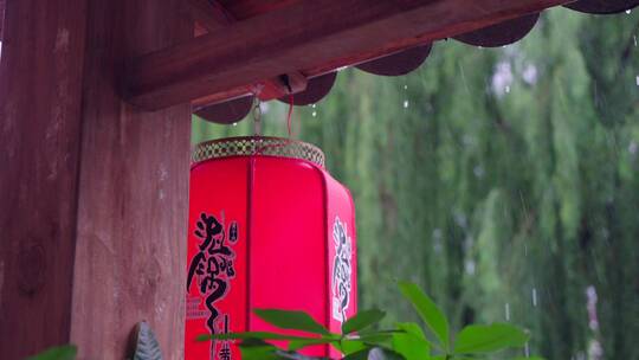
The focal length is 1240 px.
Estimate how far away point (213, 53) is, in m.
1.883
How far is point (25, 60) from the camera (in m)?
1.942
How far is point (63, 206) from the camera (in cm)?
182.9
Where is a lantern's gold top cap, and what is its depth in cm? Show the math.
Pixel: (257, 149)
Endpoints: (193, 148), (323, 153)
Apparent size = √((323 - 193)² + (153 - 148)²) = 130 px
Actual size ≈ 24.0 cm
Distance = focal length · actual size / apparent size = 1240 · 24.0 / 130 = 228.9 cm
